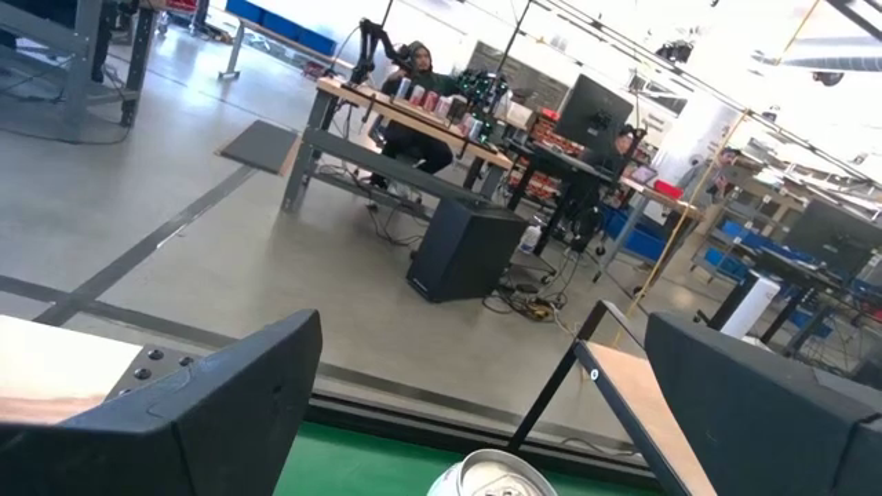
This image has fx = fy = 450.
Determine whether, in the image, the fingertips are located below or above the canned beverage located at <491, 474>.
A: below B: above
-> B
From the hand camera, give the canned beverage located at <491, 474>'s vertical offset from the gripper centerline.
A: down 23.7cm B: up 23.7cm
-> A
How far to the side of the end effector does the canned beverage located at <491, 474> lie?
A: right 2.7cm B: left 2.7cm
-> A
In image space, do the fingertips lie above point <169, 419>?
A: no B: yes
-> B
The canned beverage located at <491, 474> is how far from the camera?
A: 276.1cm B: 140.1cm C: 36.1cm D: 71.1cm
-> C
